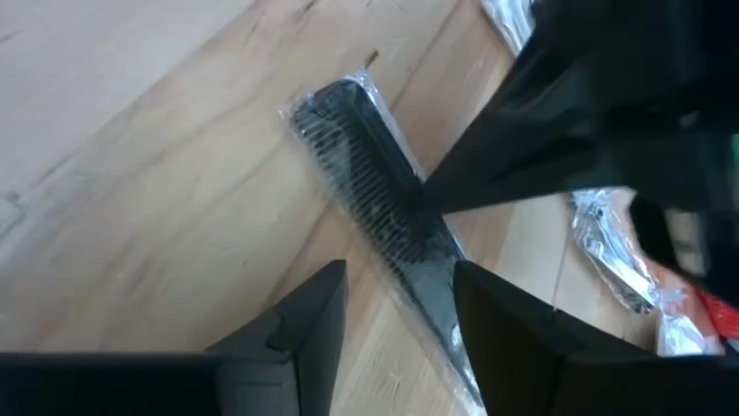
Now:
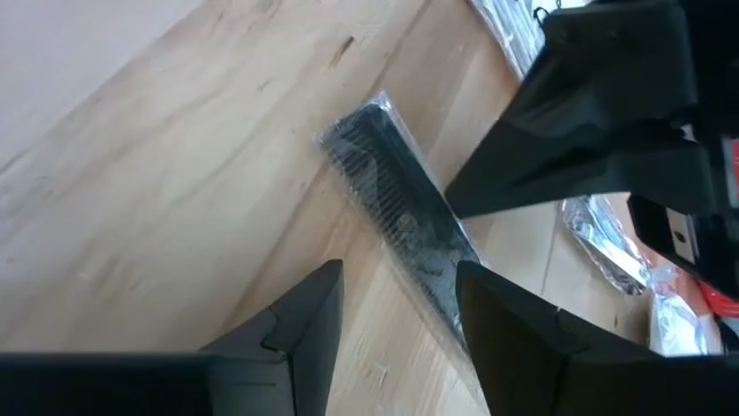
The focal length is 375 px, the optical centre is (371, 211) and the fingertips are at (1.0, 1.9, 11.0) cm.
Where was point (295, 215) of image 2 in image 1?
[316, 225]
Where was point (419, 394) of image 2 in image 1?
[430, 407]
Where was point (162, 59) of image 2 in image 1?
[197, 70]
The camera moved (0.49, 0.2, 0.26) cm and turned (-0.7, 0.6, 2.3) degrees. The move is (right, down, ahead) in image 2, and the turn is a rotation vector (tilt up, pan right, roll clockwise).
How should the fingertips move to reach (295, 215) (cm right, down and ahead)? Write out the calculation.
Match in image 1: (316, 225)
Lens distortion: small
Corrected for the turn = (316, 225) rotated by (0.7, -0.6, -2.3) degrees = (313, 223)
Shift in x = 313 - 295 = 18 px
Pixels from centre = 313 - 371 = -58 px
Depth = (focal length × move right - pixels from centre × move ahead) / shift = (375 × 0.49 - (-58) × 0.26) / 18 = (183.75 - (-15.08)) / 18 = 198.83 / 18 = 11.0 cm
Right of the camera = (x - centre x) × depth / focal length = (295 - 371) × 11.0 / 375 = -2.2 cm
Down from the camera = (y - centre y) × depth / focal length = (215 - 211) × 11.0 / 375 = 0.1 cm
From the fingertips = (right, down, depth) - fingertips = (-2.2, 0.1, 11.0) - (1.0, 1.9, 11.0) = (-3.2, -1.8, 0.0) cm
Between the fingers? maybe
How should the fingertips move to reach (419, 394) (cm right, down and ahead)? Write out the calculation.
Match in image 1: (430, 407)
Lens distortion: small
Corrected for the turn = (430, 407) rotated by (0.7, -0.6, -2.3) degrees = (433, 398)
Shift in x = 433 - 419 = 14 px
Pixels from centre = 433 - 371 = 62 px
Depth = (focal length × move right - pixels from centre × move ahead) / shift = (375 × 0.49 - 62 × 0.26) / 14 = (183.75 - 16.12) / 14 = 167.63 / 14 = 12.0 cm
Right of the camera = (x - centre x) × depth / focal length = (419 - 371) × 12.0 / 375 = 1.5 cm
Down from the camera = (y - centre y) × depth / focal length = (394 - 211) × 12.0 / 375 = 5.9 cm
From the fingertips = (right, down, depth) - fingertips = (1.5, 5.9, 12.0) - (1.0, 1.9, 11.0) = (0.5, 4.0, 1.0) cm
Between the fingers? no
